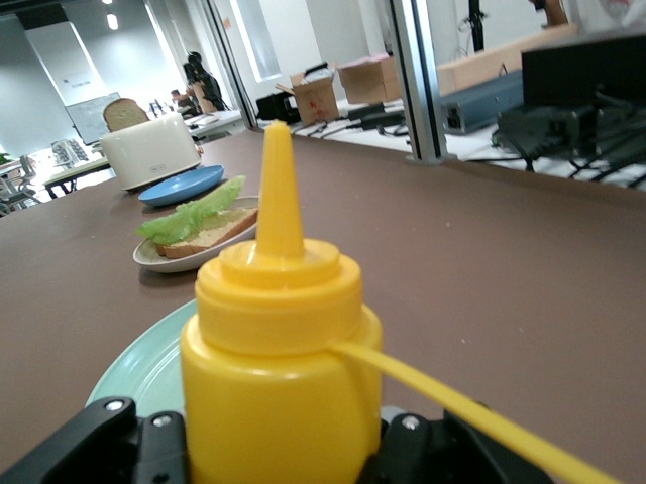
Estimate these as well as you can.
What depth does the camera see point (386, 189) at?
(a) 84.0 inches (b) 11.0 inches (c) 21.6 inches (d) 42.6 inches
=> c
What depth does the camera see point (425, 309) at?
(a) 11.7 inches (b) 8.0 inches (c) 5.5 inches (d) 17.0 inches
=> a
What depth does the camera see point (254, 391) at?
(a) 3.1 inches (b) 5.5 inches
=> a
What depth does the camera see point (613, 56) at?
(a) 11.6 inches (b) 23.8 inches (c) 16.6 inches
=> c
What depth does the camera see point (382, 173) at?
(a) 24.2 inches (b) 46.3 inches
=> a
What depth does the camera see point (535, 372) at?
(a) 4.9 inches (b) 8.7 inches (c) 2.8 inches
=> b
